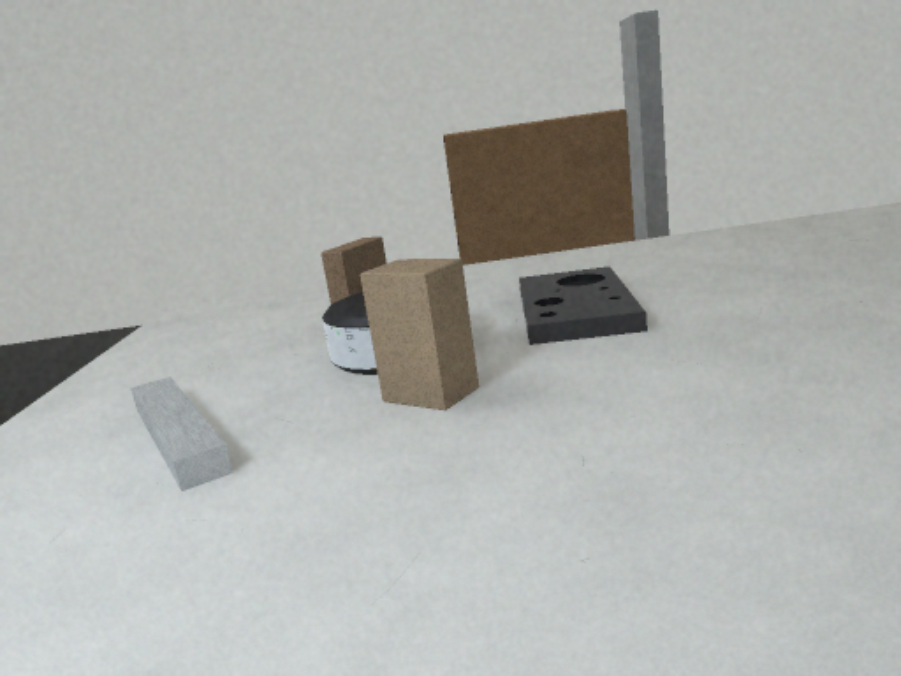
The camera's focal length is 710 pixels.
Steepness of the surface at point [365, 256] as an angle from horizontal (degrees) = 90
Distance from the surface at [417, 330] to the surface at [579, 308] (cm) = 14.1
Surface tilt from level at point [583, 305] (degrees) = 0
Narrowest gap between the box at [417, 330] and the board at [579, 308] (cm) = 6.9
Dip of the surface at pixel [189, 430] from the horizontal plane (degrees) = 0
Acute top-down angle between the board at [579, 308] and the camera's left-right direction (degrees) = 87
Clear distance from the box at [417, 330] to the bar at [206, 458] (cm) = 8.5
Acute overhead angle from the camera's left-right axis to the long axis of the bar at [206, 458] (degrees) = 59
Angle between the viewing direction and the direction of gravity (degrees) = 73
